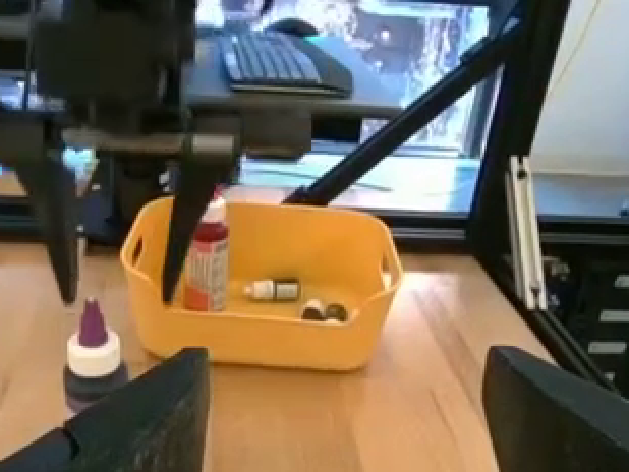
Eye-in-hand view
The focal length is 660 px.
I want the one farther from the camera, the red bottle at pixel (x=204, y=267) or the point at (x=135, y=418). the red bottle at pixel (x=204, y=267)
i need the depth for the point at (x=581, y=173)
Answer in millimeters. about 3379 millimeters
The point at (x=41, y=458) — depth? Answer in millimeters. about 65 millimeters
i need the depth for the point at (x=573, y=422)
Answer in millimeters. about 79 millimeters
At what distance from the camera does the point at (x=550, y=357) appear? Answer in millimeters. about 559 millimeters
Work out how far the point at (x=226, y=137) is from the camera's viewpoint. Answer in millimeters. about 316 millimeters
